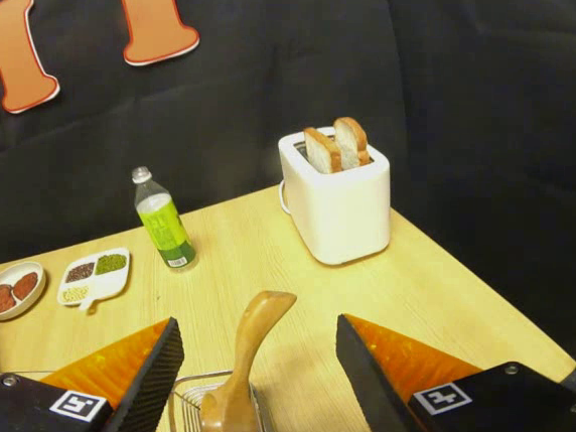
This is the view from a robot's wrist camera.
Depth-wise, pixel x=471, y=141 or pixel x=401, y=290: which comes first?
pixel x=401, y=290
Find the distance between pixel x=464, y=147 and pixel x=73, y=156. Report lengths in inches. Number only.
37.4
What's the camera's distance to pixel x=464, y=147 in inches? Number only.
27.3
In this image, is pixel x=73, y=156 over 58 in away from the camera?
nope
What's the depth of pixel x=268, y=262 in this frame in inches? Number only.
20.5
how far apart pixel x=393, y=305 and pixel x=401, y=290
Report lengths in inches. Number only.
1.2
How much distance separates the camera from pixel x=393, y=305 in inches? Number only.
15.0
How far does pixel x=354, y=69 lie from the point of view of this shot in inches? Number only.
28.3
